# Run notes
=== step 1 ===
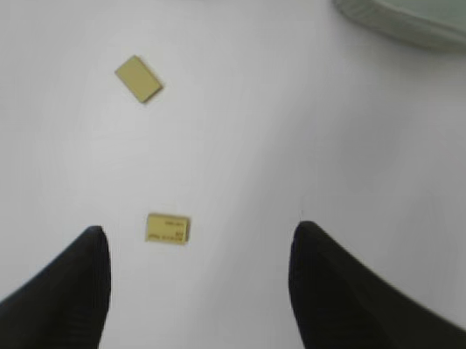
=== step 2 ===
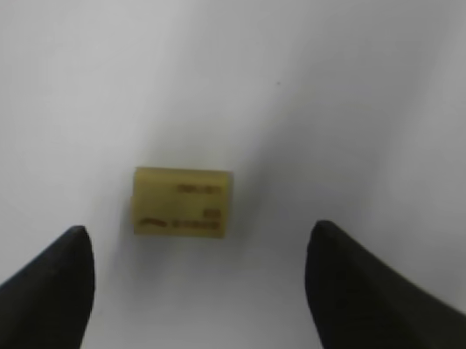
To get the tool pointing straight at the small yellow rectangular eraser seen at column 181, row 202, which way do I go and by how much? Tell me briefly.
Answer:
Shift it 0.6 cm to the left and 0.4 cm up.
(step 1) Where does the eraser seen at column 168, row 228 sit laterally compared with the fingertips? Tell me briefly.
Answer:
For the eraser seen at column 168, row 228: 2.3 cm to the left.
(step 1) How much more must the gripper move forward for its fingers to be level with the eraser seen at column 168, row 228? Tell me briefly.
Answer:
Roughly 18.8 cm.
